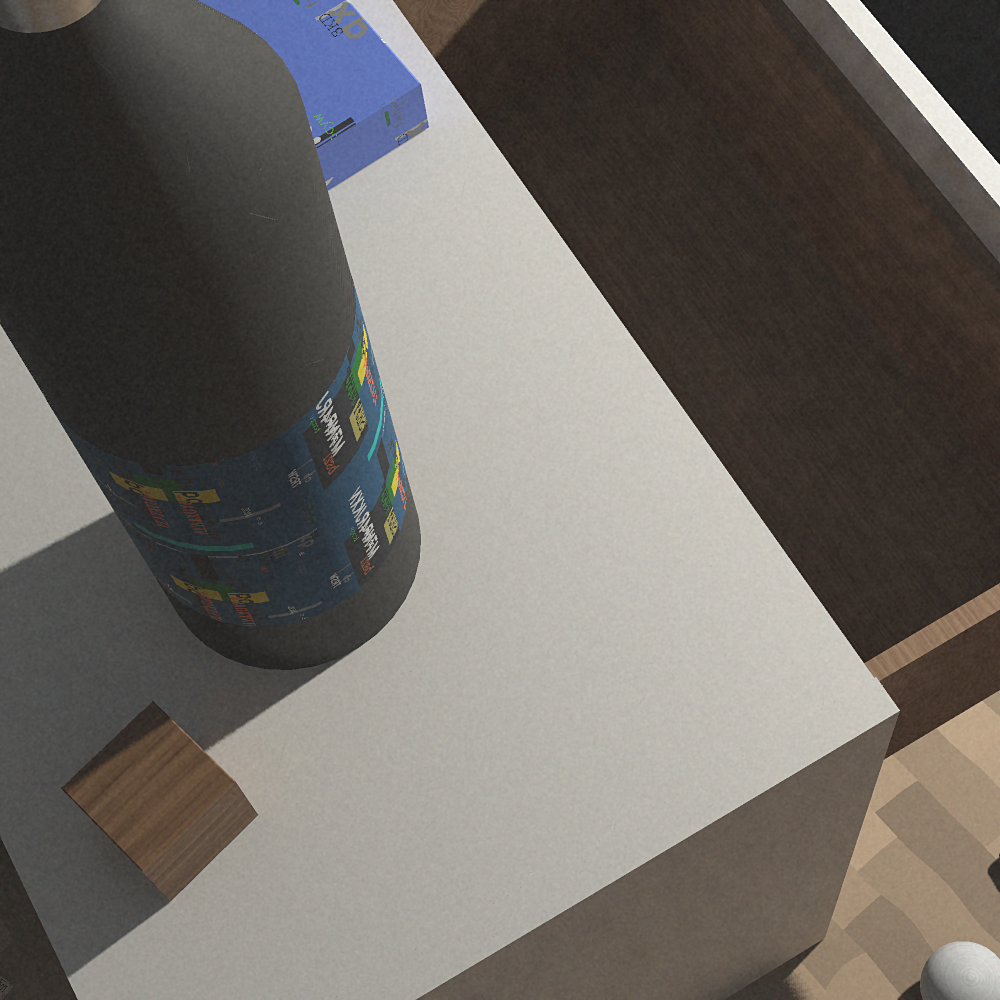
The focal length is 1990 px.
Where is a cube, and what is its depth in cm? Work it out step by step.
Location: (161, 800)
Edge pixels: (108, 744), (216, 855)
Apparent size = √((216 - 108)² + (855 - 744)²) = 155 px
True size ≈ 5.0 cm
Distance from the camera = focal length · true size / apparent size = 1990 · 5.0 / 155 = 64.2 cm
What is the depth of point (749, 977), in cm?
90.9
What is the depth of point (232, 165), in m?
0.44
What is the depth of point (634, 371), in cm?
68.9
